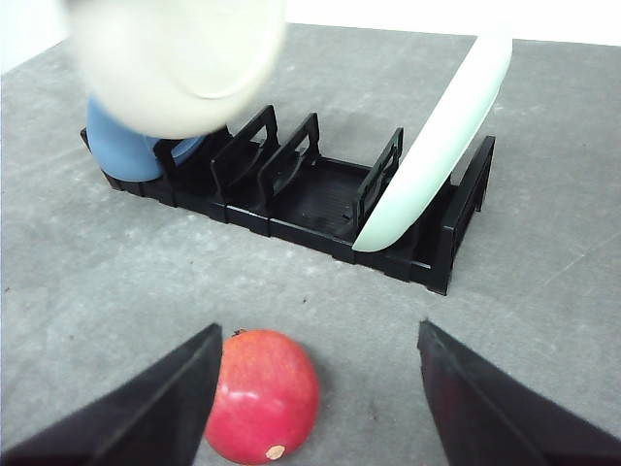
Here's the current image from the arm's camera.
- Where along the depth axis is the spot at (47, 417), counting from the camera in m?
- 0.332 m
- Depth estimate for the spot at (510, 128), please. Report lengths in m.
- 0.497 m
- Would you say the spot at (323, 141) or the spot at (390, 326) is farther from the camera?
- the spot at (323, 141)
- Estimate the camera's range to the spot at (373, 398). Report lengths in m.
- 0.310 m
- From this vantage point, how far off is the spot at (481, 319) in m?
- 0.340 m
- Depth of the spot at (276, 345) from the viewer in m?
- 0.276 m
